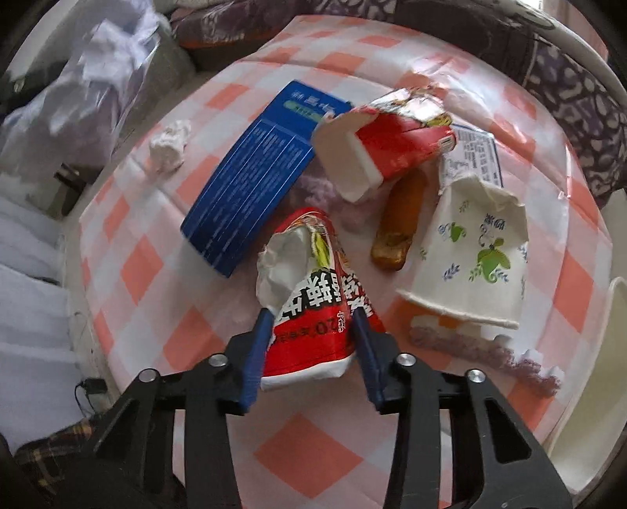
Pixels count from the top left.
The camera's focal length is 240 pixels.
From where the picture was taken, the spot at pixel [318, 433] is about 12.7 centimetres away.
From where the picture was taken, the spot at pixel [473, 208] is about 11.5 centimetres away.
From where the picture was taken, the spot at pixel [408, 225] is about 14.5 centimetres away.
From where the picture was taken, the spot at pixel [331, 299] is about 10.6 centimetres away.
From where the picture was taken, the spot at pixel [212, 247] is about 15.2 centimetres away.
